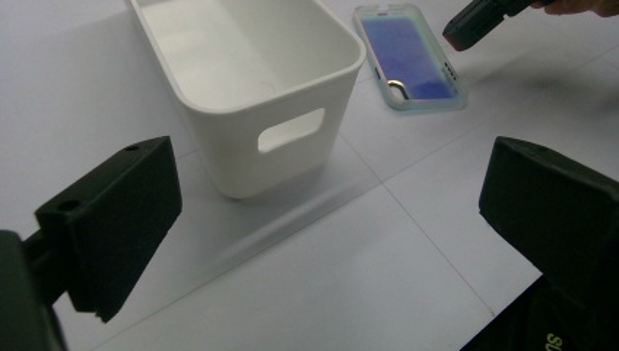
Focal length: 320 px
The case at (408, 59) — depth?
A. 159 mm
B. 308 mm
B.
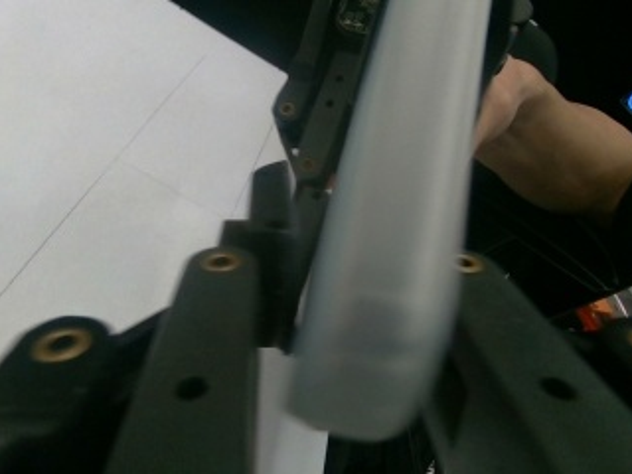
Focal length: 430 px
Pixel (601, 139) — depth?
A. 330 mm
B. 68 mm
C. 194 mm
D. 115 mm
A.
